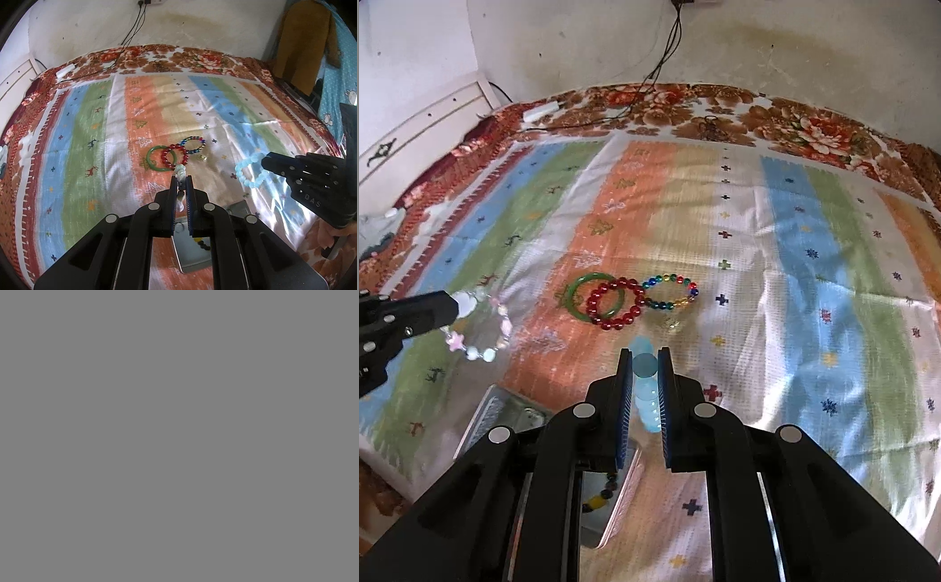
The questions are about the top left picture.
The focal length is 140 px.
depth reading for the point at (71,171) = 250 mm.
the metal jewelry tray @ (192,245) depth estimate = 206 mm.
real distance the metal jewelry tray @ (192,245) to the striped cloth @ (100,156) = 283 mm.
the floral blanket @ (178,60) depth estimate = 739 mm.
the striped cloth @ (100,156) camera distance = 293 mm.
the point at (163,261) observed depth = 179 mm.
